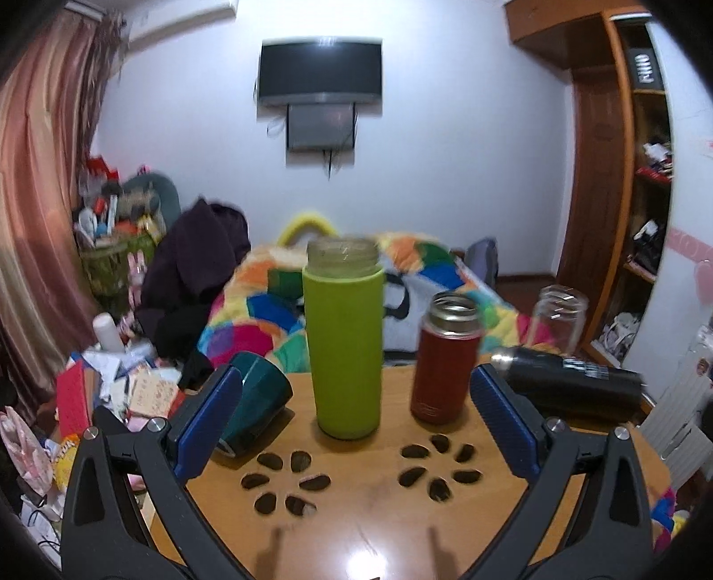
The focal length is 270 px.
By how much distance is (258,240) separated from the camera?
1.711m

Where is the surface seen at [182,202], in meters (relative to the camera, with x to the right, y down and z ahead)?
(-1.166, -0.577, 1.497)

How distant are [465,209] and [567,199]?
1.126m

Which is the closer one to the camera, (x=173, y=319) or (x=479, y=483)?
(x=479, y=483)

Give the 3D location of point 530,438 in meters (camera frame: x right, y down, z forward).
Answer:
(0.053, 0.046, 0.062)

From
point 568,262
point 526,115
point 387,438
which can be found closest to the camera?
point 387,438

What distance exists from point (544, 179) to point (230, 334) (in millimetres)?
2449

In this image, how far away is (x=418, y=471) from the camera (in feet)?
0.647

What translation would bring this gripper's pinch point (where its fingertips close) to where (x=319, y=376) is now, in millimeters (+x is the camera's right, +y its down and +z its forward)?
(-30, 38, 88)

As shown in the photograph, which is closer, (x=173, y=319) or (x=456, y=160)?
(x=173, y=319)

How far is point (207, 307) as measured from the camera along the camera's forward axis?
26.67 inches

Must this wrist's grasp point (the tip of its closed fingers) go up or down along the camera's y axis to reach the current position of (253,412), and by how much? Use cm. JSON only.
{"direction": "down", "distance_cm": 7.3}

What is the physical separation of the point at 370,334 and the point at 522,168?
7.266ft

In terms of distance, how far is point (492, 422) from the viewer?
86 millimetres

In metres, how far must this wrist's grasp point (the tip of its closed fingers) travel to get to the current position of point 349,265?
0.074

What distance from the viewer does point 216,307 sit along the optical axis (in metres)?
0.645

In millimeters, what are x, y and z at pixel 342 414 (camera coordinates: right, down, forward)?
(-12, 110, 224)

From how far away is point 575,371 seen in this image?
21.4cm

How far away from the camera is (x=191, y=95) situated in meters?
1.196

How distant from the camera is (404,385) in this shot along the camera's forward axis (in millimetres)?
309

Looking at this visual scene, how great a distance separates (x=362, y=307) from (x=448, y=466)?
0.166m

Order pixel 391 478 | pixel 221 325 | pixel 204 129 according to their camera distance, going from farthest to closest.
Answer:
1. pixel 204 129
2. pixel 221 325
3. pixel 391 478

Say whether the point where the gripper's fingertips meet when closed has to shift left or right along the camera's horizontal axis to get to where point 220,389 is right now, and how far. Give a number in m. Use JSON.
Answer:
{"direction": "left", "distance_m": 0.051}

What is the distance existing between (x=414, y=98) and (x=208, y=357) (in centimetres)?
179.4

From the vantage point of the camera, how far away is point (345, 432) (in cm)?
23.1

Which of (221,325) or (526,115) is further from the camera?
(526,115)

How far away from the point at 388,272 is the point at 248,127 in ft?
4.670
